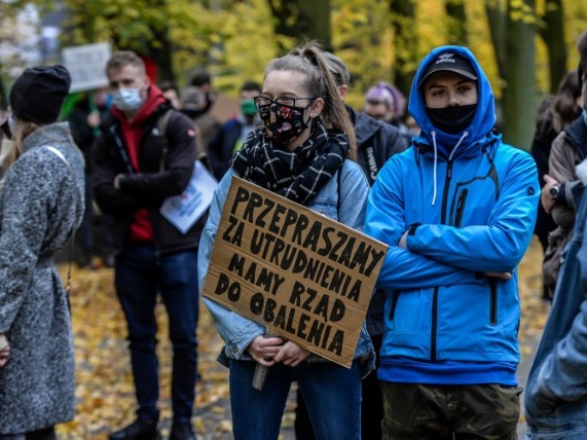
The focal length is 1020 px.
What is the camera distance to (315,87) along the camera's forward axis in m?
4.35

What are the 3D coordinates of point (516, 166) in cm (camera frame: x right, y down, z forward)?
(88, -21, 405)

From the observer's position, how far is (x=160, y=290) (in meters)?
7.00

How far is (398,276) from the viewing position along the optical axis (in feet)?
13.0

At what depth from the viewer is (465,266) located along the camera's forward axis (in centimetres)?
391

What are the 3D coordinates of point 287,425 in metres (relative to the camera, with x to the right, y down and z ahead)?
(-0.04, 1.47, 7.35)

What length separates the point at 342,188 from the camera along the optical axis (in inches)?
168

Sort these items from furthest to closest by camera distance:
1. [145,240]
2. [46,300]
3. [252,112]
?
[252,112] → [145,240] → [46,300]

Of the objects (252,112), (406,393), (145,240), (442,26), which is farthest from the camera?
(442,26)

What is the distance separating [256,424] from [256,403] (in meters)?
0.09

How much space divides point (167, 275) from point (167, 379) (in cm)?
259

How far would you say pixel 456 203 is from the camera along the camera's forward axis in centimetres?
402

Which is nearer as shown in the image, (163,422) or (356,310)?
(356,310)

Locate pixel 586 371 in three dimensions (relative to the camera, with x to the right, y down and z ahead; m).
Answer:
(0.82, 0.43, 2.88)

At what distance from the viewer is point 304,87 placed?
4305 millimetres

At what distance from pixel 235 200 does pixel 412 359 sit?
0.93 metres

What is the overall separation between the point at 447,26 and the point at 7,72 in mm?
9399

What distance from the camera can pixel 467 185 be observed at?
4030 millimetres

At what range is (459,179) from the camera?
404 centimetres

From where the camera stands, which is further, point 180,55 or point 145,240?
point 180,55

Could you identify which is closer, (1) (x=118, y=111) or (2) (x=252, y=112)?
(1) (x=118, y=111)

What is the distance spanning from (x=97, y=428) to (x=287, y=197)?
4260 mm

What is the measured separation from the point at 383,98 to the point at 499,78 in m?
14.1
